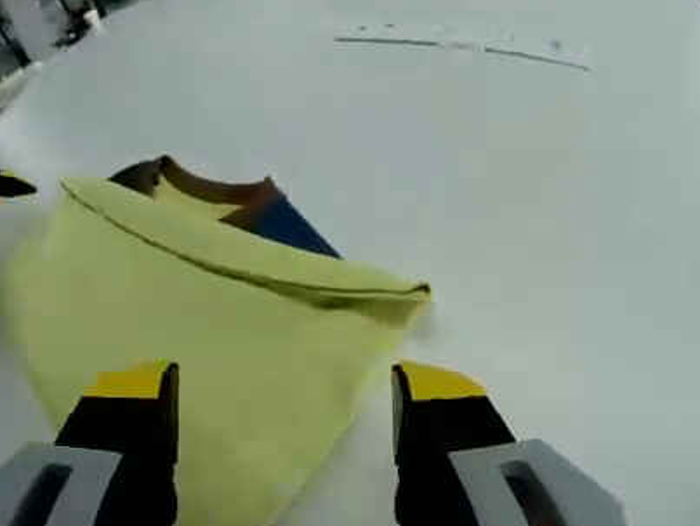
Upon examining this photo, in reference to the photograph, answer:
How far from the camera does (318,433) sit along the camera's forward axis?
0.157 m

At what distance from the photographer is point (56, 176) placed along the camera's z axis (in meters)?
0.349

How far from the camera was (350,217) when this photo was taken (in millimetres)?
229

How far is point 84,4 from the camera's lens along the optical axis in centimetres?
360.3

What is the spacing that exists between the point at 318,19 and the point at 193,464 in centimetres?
52.1

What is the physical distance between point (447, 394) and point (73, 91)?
847mm

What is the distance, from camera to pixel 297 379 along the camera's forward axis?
170 millimetres

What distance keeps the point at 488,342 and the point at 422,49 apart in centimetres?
30.2

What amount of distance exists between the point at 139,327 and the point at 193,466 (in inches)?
3.82

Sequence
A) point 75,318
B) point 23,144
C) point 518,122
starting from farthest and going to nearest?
point 23,144 > point 518,122 > point 75,318

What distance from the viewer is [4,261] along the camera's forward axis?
262mm

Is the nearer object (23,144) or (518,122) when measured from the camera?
(518,122)

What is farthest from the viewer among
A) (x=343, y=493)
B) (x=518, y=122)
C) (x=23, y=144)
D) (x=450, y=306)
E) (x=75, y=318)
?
(x=23, y=144)

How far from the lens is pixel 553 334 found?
0.535 feet

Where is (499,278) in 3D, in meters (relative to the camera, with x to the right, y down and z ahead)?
(0.080, 0.010, 0.186)

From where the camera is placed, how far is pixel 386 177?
241 mm

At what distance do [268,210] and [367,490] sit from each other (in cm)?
17.3

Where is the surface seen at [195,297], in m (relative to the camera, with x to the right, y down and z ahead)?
(-0.090, 0.023, 0.205)

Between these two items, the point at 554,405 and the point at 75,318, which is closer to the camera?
the point at 554,405

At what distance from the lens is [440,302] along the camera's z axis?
18.7cm

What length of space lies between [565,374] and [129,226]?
0.996ft

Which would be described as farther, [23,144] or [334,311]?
[23,144]

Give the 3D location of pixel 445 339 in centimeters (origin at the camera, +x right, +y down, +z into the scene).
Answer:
(4.7, 3.8, 17.5)
